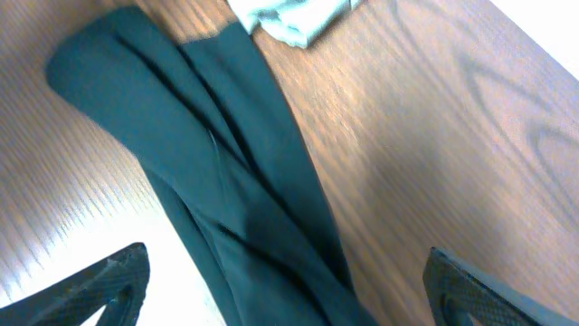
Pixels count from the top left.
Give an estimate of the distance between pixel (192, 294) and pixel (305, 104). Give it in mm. 172
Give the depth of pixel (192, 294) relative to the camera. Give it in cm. 20.0
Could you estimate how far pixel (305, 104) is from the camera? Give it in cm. 25.6
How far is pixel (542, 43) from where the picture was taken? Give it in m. 0.327
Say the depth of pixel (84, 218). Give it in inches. 8.0
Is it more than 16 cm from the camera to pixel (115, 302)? No.
